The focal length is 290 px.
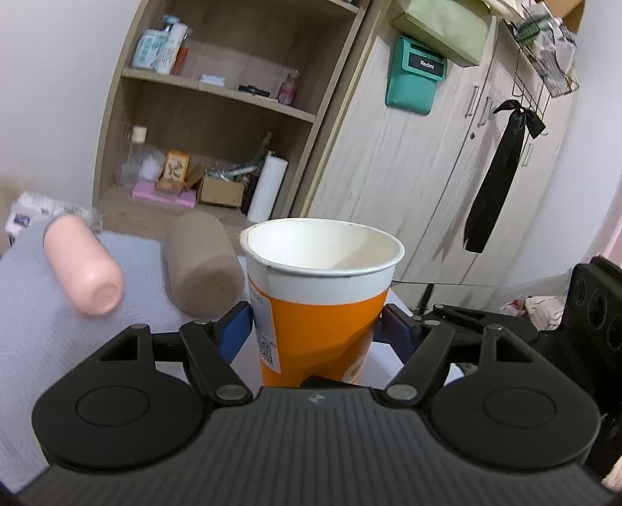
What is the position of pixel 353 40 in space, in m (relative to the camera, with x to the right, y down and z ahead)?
(0.091, -0.469, 0.561)

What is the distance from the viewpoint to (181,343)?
86 millimetres

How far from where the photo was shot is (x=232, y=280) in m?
0.266

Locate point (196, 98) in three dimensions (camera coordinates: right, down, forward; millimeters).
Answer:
(-355, -427, 746)

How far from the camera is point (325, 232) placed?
164 mm

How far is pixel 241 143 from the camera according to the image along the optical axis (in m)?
0.863

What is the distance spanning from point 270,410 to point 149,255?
338 mm

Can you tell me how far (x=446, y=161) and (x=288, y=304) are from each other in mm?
767

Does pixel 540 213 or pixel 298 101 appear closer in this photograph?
pixel 298 101

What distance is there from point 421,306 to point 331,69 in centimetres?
84.3

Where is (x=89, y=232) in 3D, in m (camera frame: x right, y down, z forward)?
(-0.221, -0.008, 0.222)

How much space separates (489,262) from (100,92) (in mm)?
1610

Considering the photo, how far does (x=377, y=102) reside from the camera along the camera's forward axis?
592 millimetres

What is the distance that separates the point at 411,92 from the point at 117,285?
653 millimetres

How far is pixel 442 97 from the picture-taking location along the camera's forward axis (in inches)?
24.94

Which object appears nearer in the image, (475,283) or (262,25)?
(262,25)

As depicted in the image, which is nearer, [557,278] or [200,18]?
[200,18]

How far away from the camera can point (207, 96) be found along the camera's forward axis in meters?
0.756

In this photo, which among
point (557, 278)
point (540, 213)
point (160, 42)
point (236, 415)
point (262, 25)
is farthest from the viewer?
point (540, 213)

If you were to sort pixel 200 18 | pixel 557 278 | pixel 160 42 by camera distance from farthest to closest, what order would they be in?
pixel 557 278 > pixel 200 18 > pixel 160 42

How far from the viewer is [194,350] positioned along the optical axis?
0.255ft

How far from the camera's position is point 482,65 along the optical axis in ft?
2.031

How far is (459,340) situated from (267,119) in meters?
0.892
